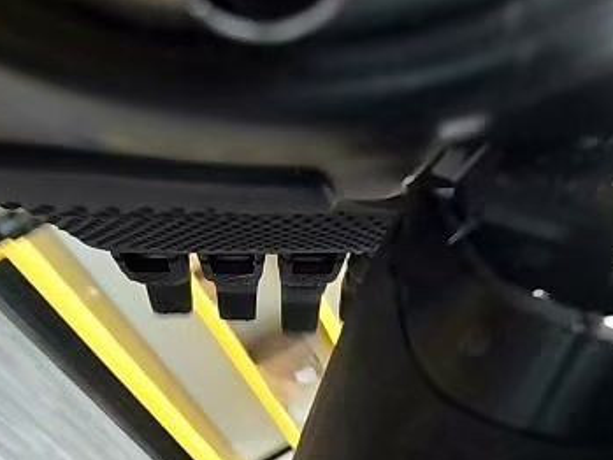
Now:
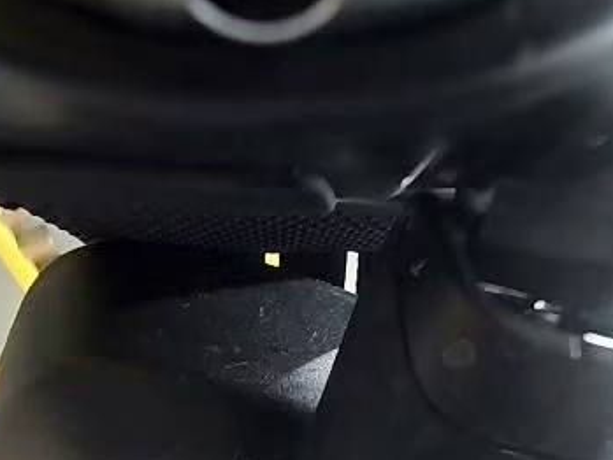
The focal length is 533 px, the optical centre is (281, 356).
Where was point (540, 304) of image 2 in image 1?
moved
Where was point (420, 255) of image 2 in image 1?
on the gripper
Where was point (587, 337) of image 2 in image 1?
moved
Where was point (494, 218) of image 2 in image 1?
on the gripper
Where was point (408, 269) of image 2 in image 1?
on the gripper
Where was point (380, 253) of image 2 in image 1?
on the gripper
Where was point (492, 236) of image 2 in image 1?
on the gripper
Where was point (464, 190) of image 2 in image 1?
on the gripper
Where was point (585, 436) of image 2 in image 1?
on the gripper
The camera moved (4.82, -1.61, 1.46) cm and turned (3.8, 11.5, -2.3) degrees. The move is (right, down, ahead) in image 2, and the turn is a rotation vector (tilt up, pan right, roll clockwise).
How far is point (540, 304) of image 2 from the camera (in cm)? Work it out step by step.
In image 1: it moved, so can't triangulate
Estimated depth: about 6.3 cm
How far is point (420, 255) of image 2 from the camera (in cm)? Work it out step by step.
In image 1: it moves with the camera, so can't triangulate
Estimated depth: about 6.6 cm
